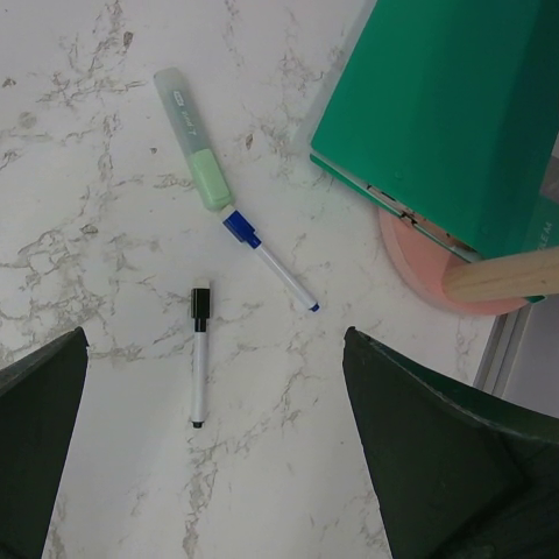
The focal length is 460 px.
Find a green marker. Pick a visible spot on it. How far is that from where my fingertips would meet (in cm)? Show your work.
Where the fingertips would meet: pixel (213, 344), depth ≈ 14.9 cm
Green marker: pixel (170, 84), depth ≈ 36.6 cm
Ahead = object depth − fingertip depth = 36.6 − 14.9 = 21.7 cm
Right of the fingertips ≈ -3.7 cm
Down from the fingertips ≈ -17.9 cm
Distance = √(ahead² + right² + down²) = √(21.7² + (-3.7)² + (-17.9)²) = 28.4 cm
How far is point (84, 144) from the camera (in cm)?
35.1
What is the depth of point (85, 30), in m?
0.362
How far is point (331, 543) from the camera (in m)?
0.358
